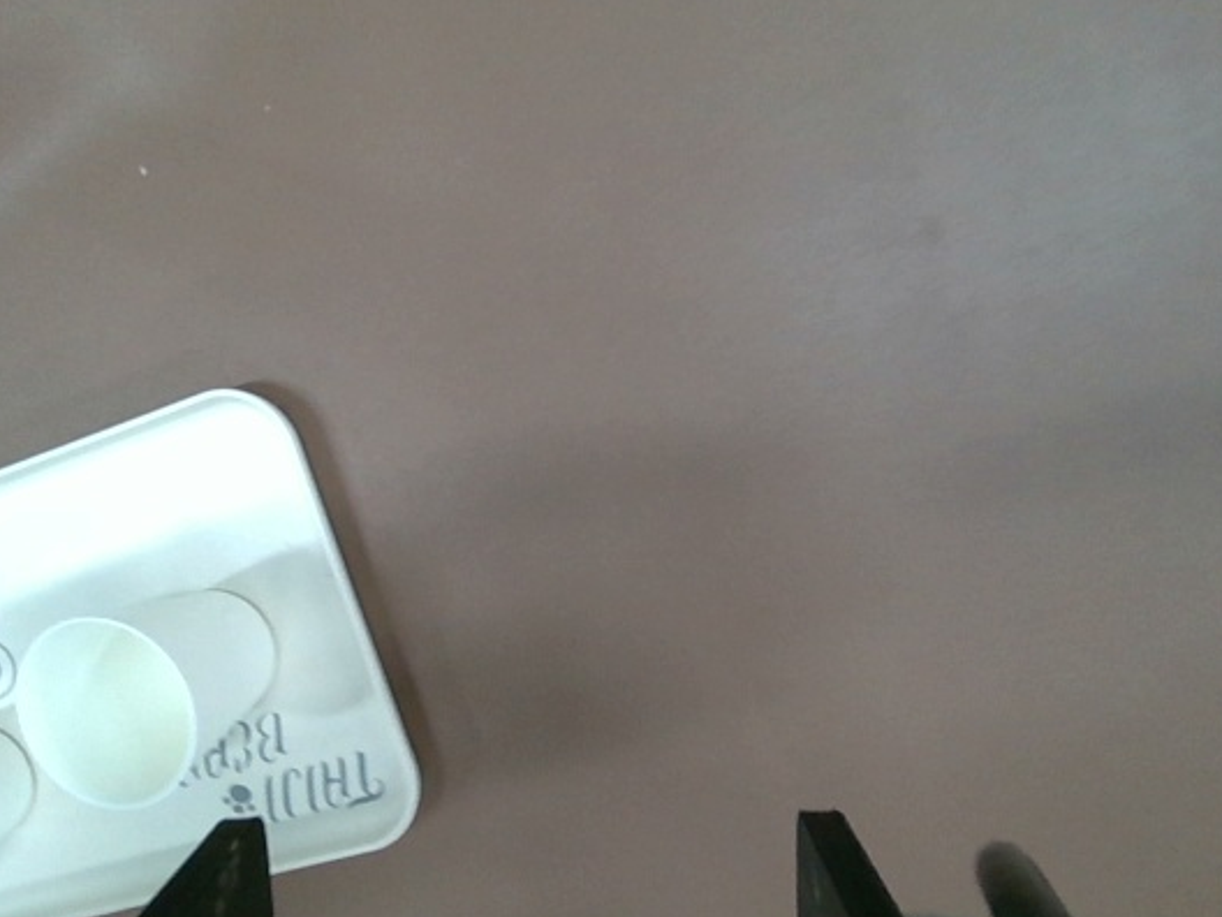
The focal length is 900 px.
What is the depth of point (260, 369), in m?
0.396
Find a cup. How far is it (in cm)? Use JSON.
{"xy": [140, 688], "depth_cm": 38.8}
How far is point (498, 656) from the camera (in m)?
0.399
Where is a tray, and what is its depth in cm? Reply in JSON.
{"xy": [193, 496], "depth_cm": 40.8}
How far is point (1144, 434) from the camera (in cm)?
34.3
